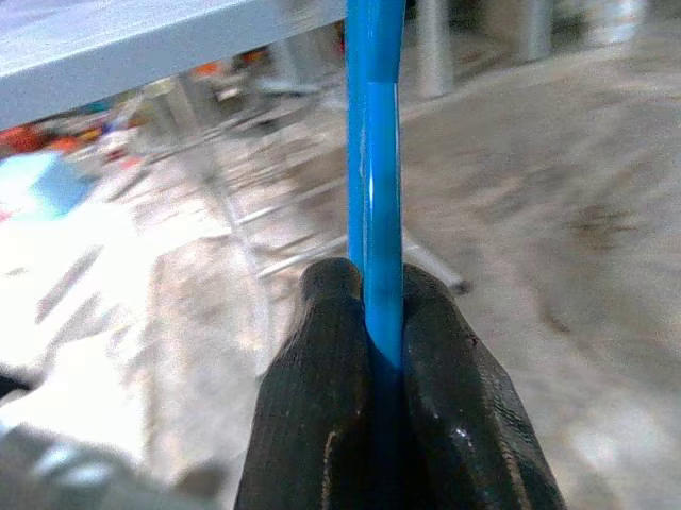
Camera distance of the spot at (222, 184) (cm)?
Somewhere near 90 cm.
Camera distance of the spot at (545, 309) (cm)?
Somewhere near 92 cm.
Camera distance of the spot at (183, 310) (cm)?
Somewhere near 112 cm.
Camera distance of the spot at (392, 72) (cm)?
Somewhere near 7 cm.
